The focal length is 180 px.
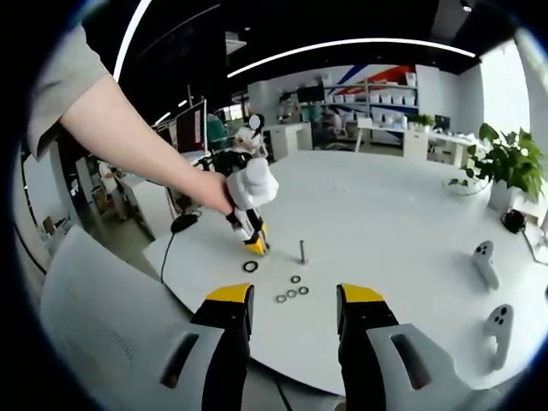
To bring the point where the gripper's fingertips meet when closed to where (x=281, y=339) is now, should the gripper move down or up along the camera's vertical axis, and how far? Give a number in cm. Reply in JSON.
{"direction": "down", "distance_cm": 14.8}

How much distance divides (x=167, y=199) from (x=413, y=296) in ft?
7.137

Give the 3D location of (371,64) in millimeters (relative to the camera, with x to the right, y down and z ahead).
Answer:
(2448, -4190, 3736)

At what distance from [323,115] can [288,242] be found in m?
4.326

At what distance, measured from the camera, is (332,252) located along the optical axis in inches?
14.83

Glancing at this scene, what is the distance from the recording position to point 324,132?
4.059 meters

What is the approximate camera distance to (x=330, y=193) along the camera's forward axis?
62.2 cm

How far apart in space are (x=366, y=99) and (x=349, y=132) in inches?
47.94

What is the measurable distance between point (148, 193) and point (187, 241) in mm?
1575

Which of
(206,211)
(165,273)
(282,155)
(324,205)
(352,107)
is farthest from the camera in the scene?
(352,107)

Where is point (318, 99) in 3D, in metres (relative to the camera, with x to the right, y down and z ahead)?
(0.672, -2.349, 3.491)

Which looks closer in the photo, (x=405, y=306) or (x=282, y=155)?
(x=405, y=306)

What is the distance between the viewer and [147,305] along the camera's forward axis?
9.37 inches

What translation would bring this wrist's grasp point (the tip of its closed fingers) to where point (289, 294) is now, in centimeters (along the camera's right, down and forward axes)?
(-0.9, 10.4, 16.9)

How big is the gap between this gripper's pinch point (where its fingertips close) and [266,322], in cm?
18.8

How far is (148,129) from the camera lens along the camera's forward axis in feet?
0.620

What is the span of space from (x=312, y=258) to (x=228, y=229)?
10.56 inches

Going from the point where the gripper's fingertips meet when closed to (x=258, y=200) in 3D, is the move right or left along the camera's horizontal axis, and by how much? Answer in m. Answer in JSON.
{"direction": "left", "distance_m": 0.060}

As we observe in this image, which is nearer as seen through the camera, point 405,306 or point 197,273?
point 405,306

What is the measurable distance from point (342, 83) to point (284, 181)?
213.33 inches

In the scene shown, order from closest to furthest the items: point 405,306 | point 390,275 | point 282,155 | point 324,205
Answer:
point 405,306 → point 390,275 → point 324,205 → point 282,155

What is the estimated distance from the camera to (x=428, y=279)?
0.828ft

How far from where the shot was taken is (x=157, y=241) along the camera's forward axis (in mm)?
490

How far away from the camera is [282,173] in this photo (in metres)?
0.875

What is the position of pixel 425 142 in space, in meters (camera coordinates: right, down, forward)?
(2.136, -0.985, 2.097)

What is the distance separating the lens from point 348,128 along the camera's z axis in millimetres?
4554
